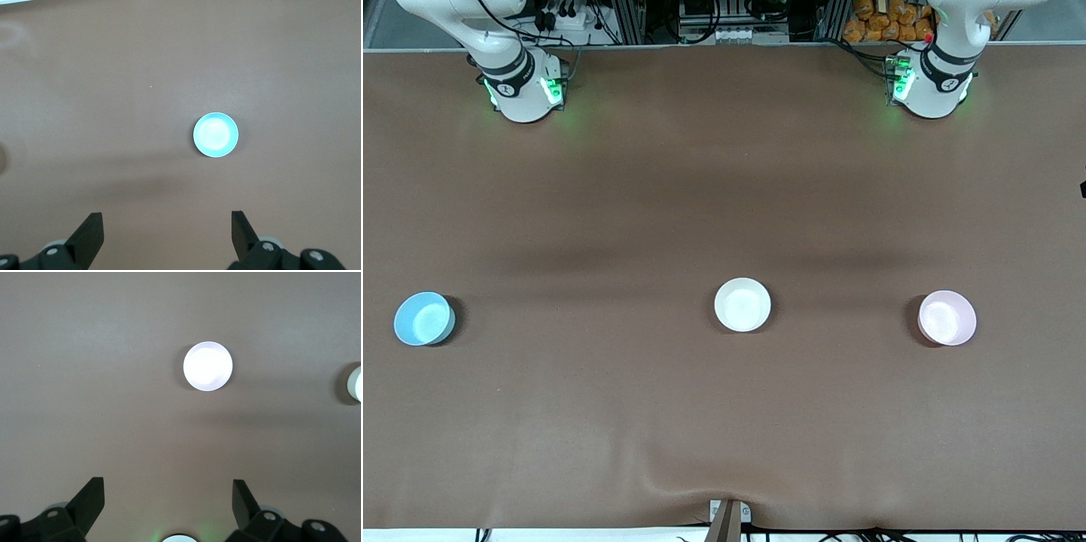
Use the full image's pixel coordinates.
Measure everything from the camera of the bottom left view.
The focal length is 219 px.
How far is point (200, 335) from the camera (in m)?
0.559
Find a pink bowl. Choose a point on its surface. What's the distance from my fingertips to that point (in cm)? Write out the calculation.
Where the fingertips would meet: pixel (168, 491), depth ≈ 16.4 cm
Pink bowl: pixel (207, 366), depth ≈ 57.5 cm
Ahead = object depth - fingertip depth = 57.5 - 16.4 = 41.1 cm
Right of the fingertips ≈ 7.8 cm
Down from the fingertips ≈ -17.5 cm
Total distance = sqrt(ahead^2 + right^2 + down^2) = sqrt(41.1^2 + 7.8^2 + (-17.5)^2) = 45.3 cm
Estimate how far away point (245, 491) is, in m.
0.130
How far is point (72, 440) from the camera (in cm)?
62.1
